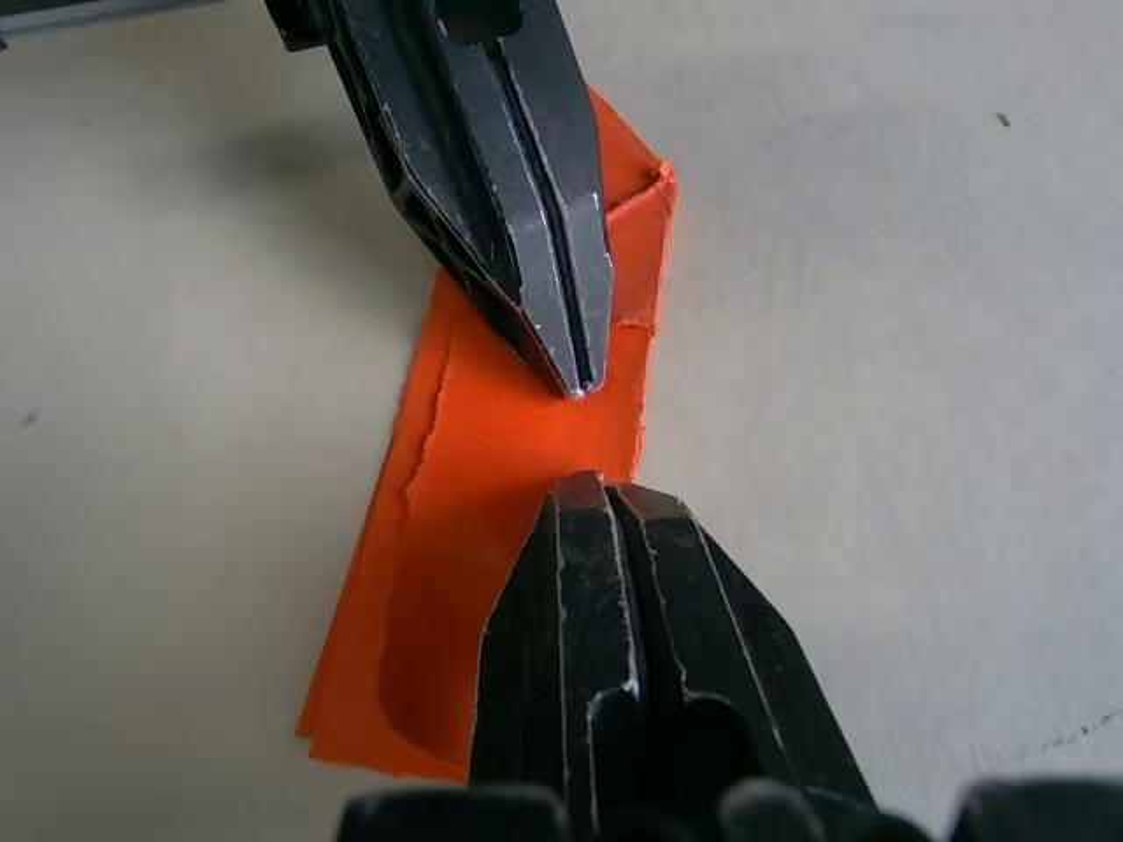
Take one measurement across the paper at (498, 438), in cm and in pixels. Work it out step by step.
Real size ≈ 4.1 cm
Edges: (399, 407), (632, 480)
Size in pixels = sqrt((632 - 399)^2 + (480 - 407)^2) = 244 px
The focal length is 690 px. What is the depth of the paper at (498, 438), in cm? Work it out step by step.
Distance = focal length * real size / size in pixels = 690 * 4.1 / 244 = 11.6 cm
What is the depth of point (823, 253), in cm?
13.0
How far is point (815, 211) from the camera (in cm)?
13.4
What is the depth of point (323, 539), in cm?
10.5
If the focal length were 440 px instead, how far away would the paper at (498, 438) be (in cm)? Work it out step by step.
Distance = focal length * real size / size in pixels = 440 * 4.1 / 244 = 7.4 cm
